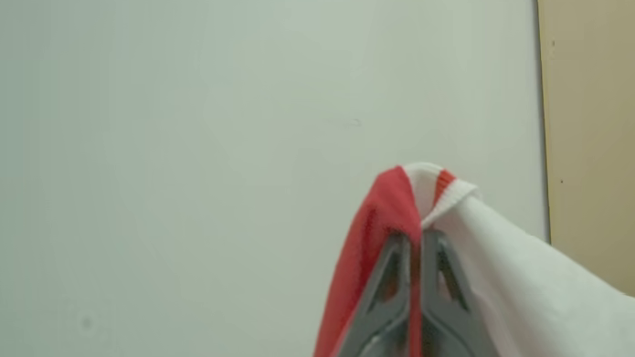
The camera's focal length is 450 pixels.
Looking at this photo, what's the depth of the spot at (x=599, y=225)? 111.1 cm.
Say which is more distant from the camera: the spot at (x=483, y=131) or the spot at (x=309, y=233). The spot at (x=483, y=131).
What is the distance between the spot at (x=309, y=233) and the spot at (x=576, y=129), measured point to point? 88.7 cm.
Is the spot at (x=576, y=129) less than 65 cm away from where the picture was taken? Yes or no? No.
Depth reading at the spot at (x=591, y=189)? 112.9 cm.
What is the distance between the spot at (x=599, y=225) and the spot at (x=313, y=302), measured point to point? 88.2 cm.
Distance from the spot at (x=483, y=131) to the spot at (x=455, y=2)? 33.0 cm.
